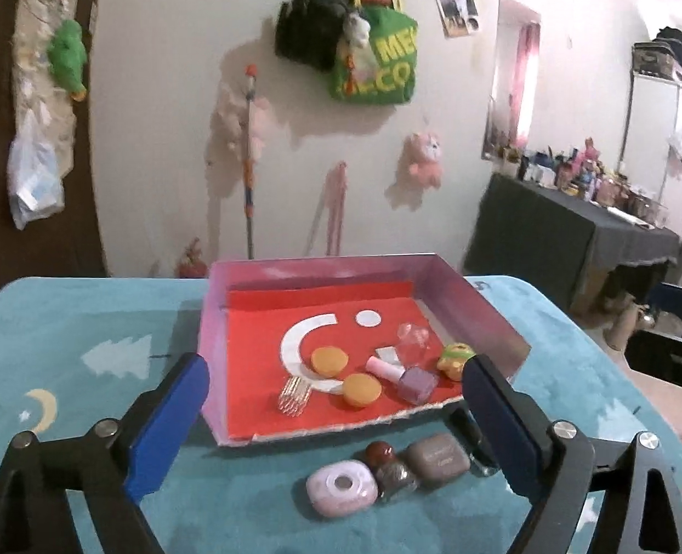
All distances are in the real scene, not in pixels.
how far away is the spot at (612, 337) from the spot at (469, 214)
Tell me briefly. roughly 122 cm
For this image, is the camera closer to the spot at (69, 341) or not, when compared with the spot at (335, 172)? Yes.
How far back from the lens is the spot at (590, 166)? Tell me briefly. Looks like 147 cm.
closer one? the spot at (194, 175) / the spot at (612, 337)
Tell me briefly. Looks like the spot at (194, 175).
